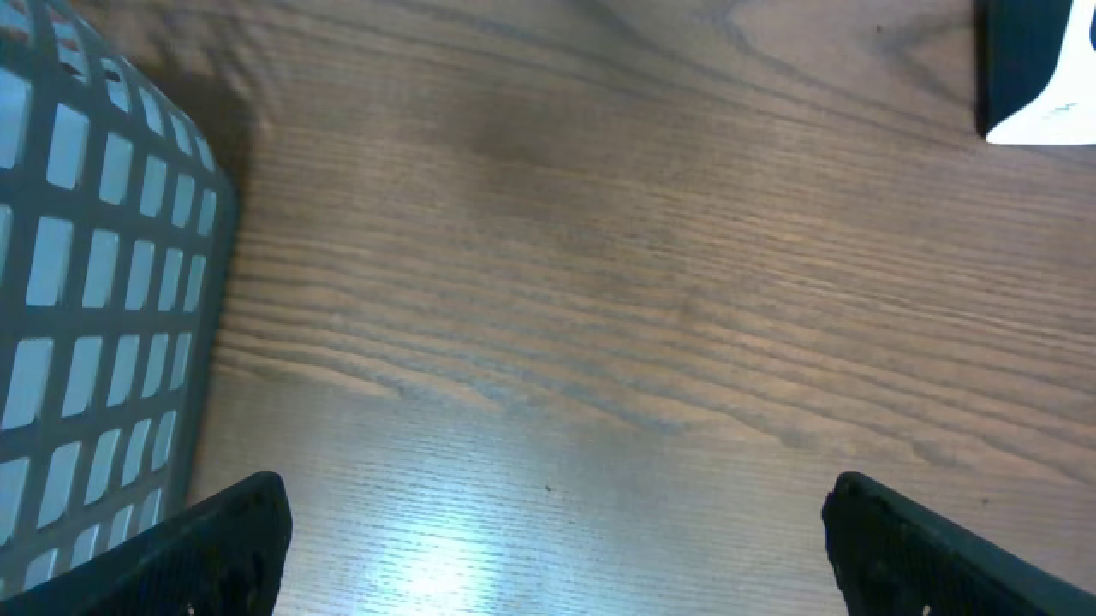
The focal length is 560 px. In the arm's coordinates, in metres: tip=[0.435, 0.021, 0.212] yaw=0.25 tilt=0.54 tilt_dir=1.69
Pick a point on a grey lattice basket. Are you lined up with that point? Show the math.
Grey lattice basket: at (115, 194)
Spot straight below the gripper: (519, 400)
Offset right in the picture ≈ -0.142 m
Offset up in the picture ≈ 0.080 m
Picture right, in the arm's axes = (cos(yaw), sin(yaw)) = (cos(0.25), sin(0.25)) = (0.969, 0.247)
Picture up, in the arm's axes = (-sin(yaw), cos(yaw)) = (-0.247, 0.969)
Move = offset right × picture right + offset up × picture up = -0.142 × (0.969, 0.247) + 0.080 × (-0.247, 0.969) = (-0.157, 0.042) m
New position = tip + move = (0.435, 0.021) + (-0.157, 0.042) = (0.278, 0.063) m
Length of the move = √((-0.157)² + 0.042²) = 0.163 m
Lined up (within 0.02 m)? 0.163 ≥ 0.02, so no
